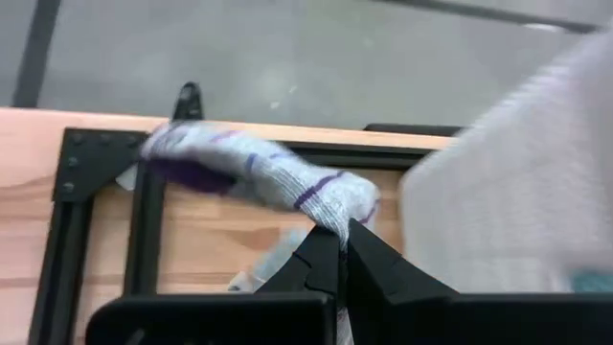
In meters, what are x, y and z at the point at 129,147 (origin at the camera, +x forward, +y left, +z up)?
(0.257, 0.150, 0.024)

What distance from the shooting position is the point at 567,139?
0.14 metres

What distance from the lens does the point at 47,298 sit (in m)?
0.23

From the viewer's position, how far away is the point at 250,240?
0.28 m

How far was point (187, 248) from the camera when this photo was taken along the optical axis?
27.0 centimetres

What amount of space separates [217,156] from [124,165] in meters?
0.18

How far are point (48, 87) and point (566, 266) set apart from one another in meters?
1.27

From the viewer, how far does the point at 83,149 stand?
250 millimetres

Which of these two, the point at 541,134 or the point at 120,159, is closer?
the point at 541,134

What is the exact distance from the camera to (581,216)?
5.31 inches

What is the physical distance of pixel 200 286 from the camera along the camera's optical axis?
26.6cm

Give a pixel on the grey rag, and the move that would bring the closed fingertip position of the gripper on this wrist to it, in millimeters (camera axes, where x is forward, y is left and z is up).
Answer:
[259,172], offset (0, 28, 20)

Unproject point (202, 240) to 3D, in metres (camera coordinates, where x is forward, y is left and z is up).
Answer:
(0.275, 0.094, -0.057)

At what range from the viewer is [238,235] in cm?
28.2

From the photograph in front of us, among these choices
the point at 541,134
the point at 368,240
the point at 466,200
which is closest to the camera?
the point at 368,240

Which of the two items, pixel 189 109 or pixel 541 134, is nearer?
pixel 541 134

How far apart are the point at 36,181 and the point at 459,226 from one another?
0.35 meters

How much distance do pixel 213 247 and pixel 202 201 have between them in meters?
0.04
